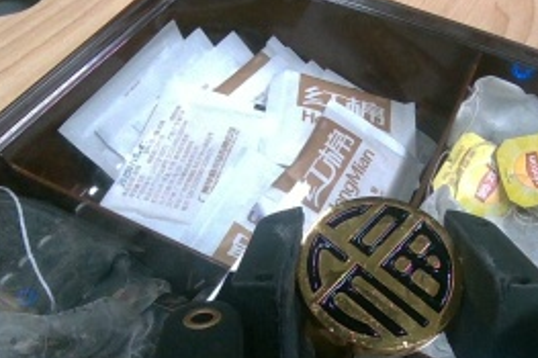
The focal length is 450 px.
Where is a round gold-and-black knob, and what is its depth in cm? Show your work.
Location: (379, 275)
Edges: (299, 259), (461, 291)
Size in pixels = sqrt((461 - 299)^2 + (291 - 259)^2) = 165 px
Actual size ≈ 3.3 cm
Depth = focal length * actual size / size in pixels = 450 * 3.3 / 165 = 9.0 cm
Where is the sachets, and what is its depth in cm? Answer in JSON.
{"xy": [207, 142], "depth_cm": 17.1}
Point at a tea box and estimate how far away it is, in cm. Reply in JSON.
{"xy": [29, 131], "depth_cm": 14.3}
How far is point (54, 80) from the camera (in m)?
0.148
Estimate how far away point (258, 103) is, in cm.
18.8
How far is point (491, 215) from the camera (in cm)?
16.9
